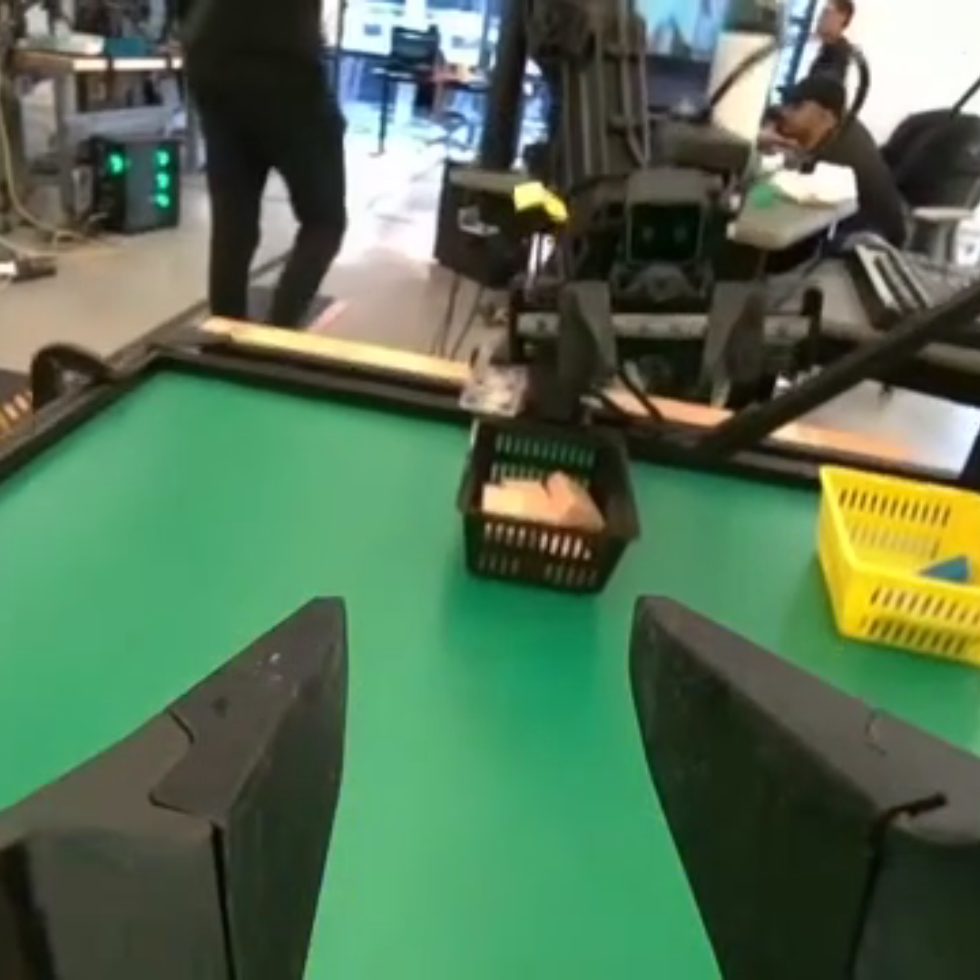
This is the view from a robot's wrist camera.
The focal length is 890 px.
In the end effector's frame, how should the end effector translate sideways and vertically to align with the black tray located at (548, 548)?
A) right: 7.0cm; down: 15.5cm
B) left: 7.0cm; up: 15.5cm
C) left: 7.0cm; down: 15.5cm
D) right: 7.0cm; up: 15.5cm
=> A
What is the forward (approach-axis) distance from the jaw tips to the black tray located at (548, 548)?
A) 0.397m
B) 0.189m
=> A
